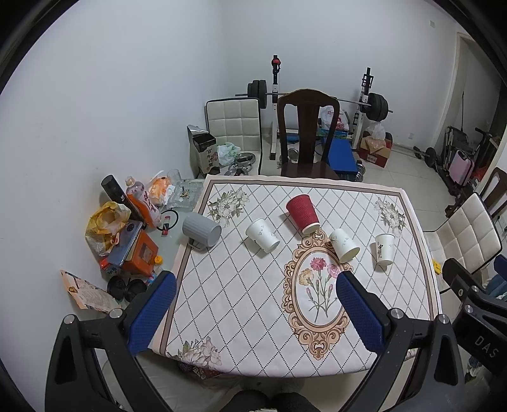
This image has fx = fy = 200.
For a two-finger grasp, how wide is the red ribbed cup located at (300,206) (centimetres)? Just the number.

7.4

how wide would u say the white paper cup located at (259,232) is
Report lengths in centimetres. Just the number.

5.7

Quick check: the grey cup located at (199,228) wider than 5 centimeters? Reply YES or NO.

YES

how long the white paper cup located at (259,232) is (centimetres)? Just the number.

10.0

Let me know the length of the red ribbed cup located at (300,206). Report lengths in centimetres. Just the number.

12.3

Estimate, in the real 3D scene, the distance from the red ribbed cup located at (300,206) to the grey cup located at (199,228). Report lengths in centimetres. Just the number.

31.5

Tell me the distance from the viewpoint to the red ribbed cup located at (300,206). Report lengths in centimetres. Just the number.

59.7

